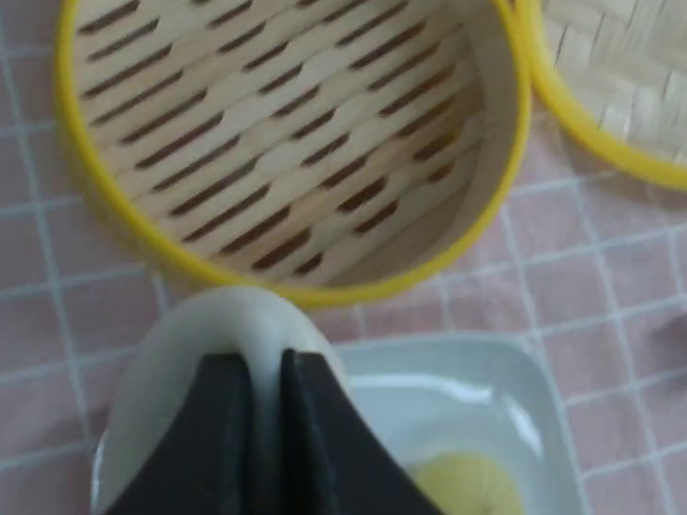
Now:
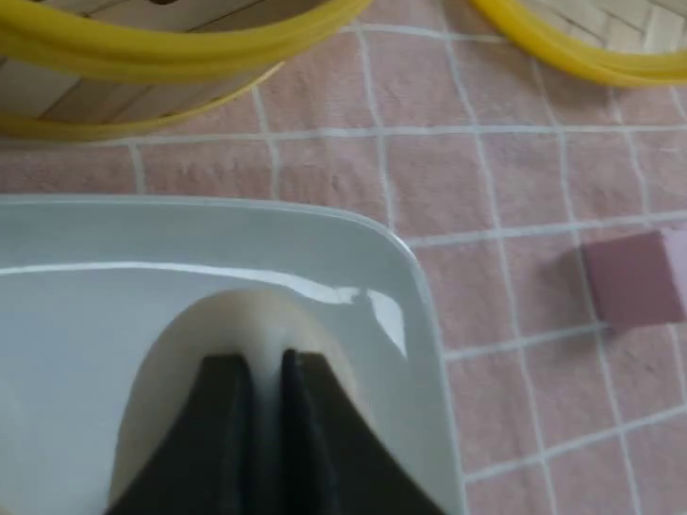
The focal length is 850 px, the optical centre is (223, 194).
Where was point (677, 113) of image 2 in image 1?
out of view
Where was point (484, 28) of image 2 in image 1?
[604, 166]
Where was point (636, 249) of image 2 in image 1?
out of view
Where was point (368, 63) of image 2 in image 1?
[508, 216]
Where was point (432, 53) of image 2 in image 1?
[559, 196]
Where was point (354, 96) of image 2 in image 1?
[499, 241]
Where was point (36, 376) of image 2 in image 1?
hidden
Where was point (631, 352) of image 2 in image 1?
out of view
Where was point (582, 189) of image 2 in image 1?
out of view
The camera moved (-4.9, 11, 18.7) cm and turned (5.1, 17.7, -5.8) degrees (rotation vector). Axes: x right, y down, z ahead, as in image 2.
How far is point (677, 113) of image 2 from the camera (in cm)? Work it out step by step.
Same point in image 1: out of view, so can't triangulate
Estimated depth ≈ 40.1 cm
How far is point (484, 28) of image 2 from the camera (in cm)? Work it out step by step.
Same point in image 1: (604, 166)
Lens distortion: small
With the camera's turn undone = (604, 166) rotated by (-5.1, -17.7, 5.8) degrees = (317, 264)
Shift in y = 264 - 28 = 236 px
Pixels from centre = 264 - 194 = 70 px
Depth = (focal length * move down - pixels from centre * move ahead) / shift = (850 * 11 - 70 * 18.7) / 236 = (9350 - 1309) / 236 = 8041 / 236 = 34.1 cm
